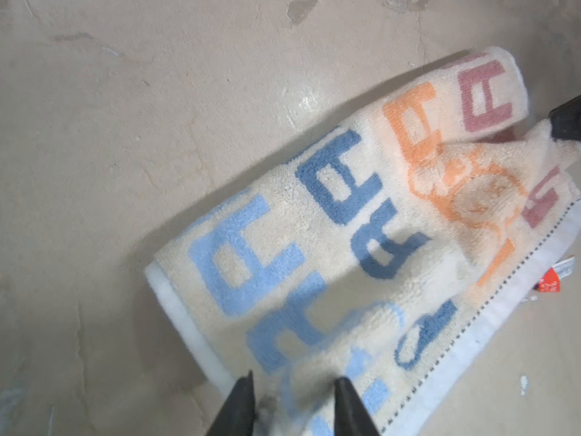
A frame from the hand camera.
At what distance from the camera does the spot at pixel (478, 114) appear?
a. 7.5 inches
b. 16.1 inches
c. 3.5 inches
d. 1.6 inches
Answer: a
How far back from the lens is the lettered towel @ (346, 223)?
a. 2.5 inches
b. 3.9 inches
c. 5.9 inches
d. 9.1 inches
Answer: c
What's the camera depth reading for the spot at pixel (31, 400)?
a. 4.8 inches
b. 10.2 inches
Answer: a
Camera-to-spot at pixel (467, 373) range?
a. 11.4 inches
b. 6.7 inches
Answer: b
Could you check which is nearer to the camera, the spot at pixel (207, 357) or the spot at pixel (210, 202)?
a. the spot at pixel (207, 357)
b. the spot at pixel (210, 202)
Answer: a
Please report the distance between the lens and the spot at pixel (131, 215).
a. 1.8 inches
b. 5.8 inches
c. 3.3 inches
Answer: b
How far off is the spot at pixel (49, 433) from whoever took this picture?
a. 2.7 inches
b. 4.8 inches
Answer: b
